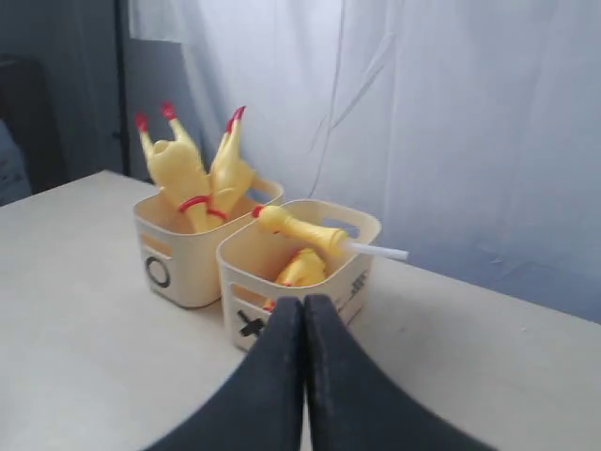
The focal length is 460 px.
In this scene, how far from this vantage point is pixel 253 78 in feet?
3.60

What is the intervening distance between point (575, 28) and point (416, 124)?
292 millimetres

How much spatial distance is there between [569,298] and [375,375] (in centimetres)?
91.7

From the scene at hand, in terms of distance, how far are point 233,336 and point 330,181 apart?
19.77 inches

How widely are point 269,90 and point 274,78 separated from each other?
0.116ft

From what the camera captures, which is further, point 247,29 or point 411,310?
point 247,29

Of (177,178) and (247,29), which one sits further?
(247,29)

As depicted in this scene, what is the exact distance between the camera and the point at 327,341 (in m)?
0.09

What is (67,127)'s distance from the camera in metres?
2.07

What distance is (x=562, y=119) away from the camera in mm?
750

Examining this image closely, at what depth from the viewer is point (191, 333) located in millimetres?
712

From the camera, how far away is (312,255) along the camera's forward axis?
0.76 meters

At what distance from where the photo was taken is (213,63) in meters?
1.16

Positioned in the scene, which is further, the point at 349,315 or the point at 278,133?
the point at 278,133

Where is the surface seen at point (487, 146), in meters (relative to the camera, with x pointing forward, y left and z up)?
(0.833, -0.337, 0.108)

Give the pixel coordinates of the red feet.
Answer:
(167, 109)

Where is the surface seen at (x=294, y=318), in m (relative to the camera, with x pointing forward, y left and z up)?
(0.102, 0.001, -0.025)

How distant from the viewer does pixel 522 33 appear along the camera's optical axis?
2.419 feet
